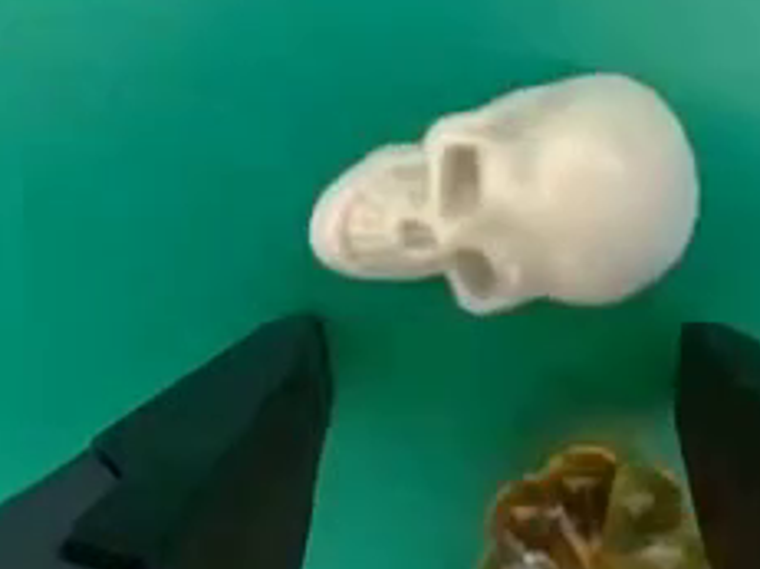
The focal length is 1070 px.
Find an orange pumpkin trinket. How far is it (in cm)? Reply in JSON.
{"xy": [590, 560], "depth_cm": 10.2}
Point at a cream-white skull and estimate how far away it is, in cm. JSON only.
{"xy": [521, 195], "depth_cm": 9.5}
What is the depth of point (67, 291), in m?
0.106
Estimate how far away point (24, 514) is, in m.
0.066
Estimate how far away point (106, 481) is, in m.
0.071
